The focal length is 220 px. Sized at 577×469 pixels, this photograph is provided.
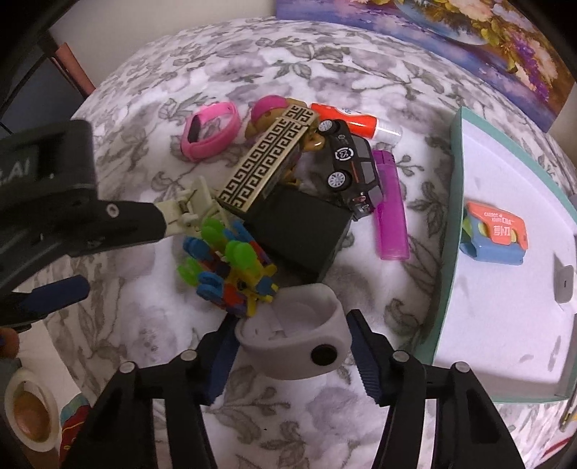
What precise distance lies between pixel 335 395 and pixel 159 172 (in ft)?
0.74

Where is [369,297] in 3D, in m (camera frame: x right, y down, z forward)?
(0.047, 0.026, 0.128)

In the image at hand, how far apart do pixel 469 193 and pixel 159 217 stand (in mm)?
215

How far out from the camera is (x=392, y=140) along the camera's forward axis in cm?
14.7

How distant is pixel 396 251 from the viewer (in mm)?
126

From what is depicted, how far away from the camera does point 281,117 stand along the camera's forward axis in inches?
4.54

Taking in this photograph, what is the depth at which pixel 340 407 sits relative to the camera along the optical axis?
113 millimetres

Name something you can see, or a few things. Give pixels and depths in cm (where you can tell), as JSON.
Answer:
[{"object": "tray", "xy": [454, 202], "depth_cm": 11.9}, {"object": "open grey case", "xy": [294, 339]}, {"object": "coloured toy", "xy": [231, 267], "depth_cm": 9.1}, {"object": "flowered bed", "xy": [325, 61]}]

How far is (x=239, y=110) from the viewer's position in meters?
0.17

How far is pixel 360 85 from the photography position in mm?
171

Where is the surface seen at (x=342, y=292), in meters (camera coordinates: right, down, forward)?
(0.030, 0.023, 0.130)

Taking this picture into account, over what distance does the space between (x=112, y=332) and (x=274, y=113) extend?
0.707 feet

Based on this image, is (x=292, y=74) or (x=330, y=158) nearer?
(x=330, y=158)

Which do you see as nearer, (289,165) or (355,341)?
(355,341)

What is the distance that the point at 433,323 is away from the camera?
0.331 ft

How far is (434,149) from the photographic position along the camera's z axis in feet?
0.49

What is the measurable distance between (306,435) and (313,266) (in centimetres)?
11.2
